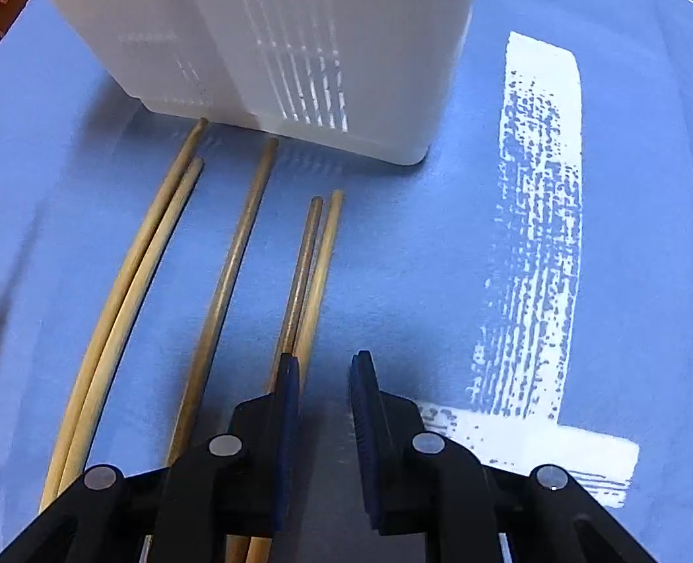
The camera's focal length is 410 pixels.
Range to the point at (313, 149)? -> I'd estimate 0.154 meters.
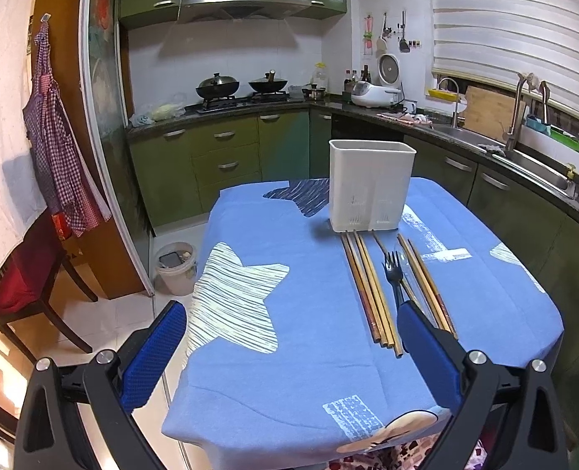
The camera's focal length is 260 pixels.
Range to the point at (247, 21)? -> I'd estimate 1.554 meters.
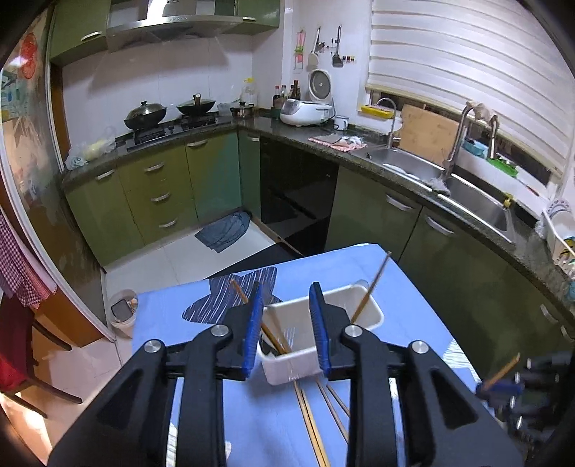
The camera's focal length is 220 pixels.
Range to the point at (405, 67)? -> I'd estimate 0.896 meters.
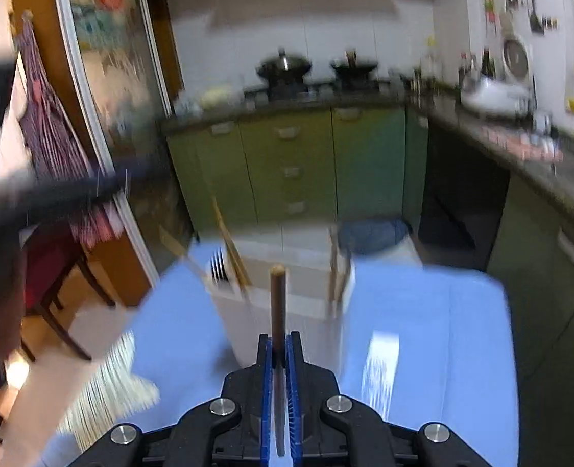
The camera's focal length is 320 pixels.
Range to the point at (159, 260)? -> I'd estimate 1.415 meters.
